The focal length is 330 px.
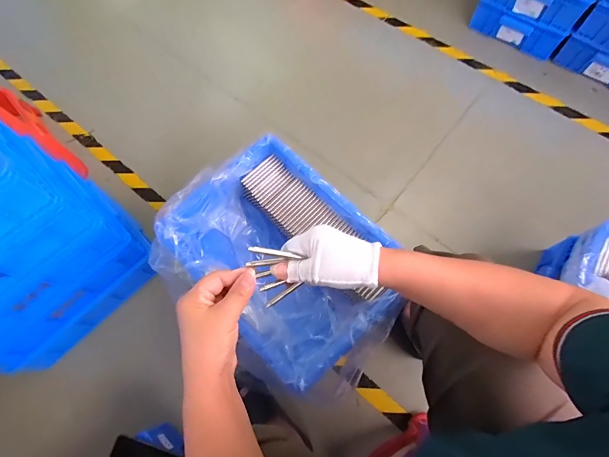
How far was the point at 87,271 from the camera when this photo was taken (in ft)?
2.325

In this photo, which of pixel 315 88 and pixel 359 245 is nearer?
pixel 359 245

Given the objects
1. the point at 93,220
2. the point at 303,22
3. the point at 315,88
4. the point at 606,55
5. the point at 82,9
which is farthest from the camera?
the point at 315,88

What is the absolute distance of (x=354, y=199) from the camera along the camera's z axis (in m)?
1.009

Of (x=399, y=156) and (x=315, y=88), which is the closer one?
(x=399, y=156)

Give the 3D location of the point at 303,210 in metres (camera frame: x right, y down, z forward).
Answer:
(-0.003, -0.038, 0.678)

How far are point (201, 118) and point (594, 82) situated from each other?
4.120 ft

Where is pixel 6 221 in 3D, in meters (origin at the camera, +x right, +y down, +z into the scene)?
(-0.450, -0.010, 0.501)

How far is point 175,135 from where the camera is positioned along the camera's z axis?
3.493ft

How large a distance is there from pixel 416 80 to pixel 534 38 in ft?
1.208

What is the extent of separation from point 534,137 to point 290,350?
1035mm

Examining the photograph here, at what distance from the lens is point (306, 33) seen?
1467 millimetres

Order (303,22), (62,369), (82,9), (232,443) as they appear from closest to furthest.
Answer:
1. (232,443)
2. (62,369)
3. (82,9)
4. (303,22)

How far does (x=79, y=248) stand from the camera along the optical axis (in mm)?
652

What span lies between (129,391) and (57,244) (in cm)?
42.9

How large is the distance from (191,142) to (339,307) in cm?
73.4

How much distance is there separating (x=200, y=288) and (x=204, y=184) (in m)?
0.316

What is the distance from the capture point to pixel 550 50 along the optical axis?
3.471 feet

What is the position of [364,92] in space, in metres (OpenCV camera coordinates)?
(0.271, -0.614, 1.496)

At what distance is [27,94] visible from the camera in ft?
3.616

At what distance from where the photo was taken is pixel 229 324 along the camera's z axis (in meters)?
0.335

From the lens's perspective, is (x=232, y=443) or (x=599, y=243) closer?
(x=232, y=443)

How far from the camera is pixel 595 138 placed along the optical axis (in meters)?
1.012
